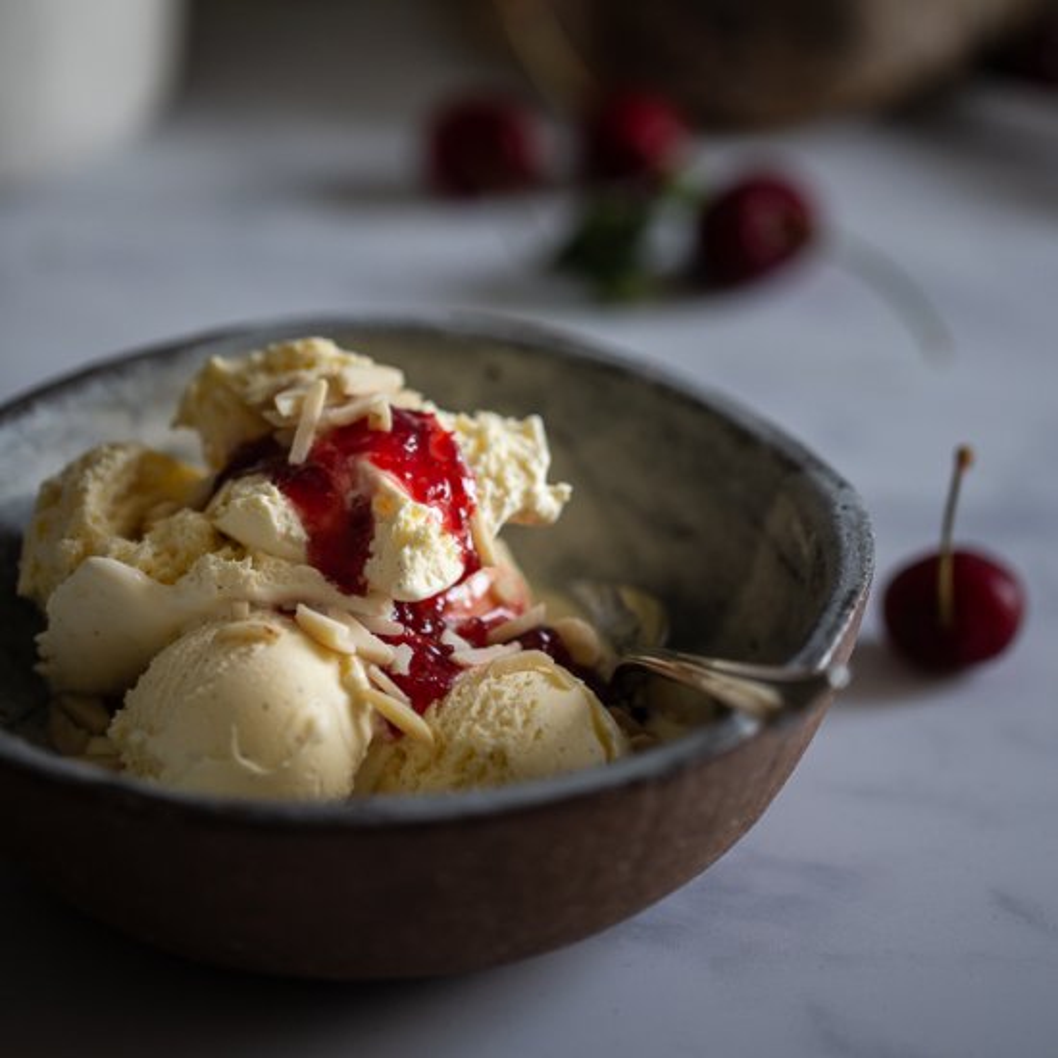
The length of the cherry located at (953,601) is what (m)?
Answer: 0.044
Please, the length of the cherry jam topping located at (352,535) (m)?
Answer: 0.061
How long is the almond flake located at (308,422), as best you can tell (m)?
Answer: 0.015
I'd like to know the width of the ice cream located at (314,593). Report lengths in m.
Answer: 0.095
What is the depth value of the cherry located at (953,601) (m)?
Answer: 0.497
How wide is the almond flake located at (308,422), for grasping purposes (m)?
Answer: 0.003
Tell me how wide the vanilla ice cream scoop located at (245,714) is. Report lengths in m.
Answer: 0.039
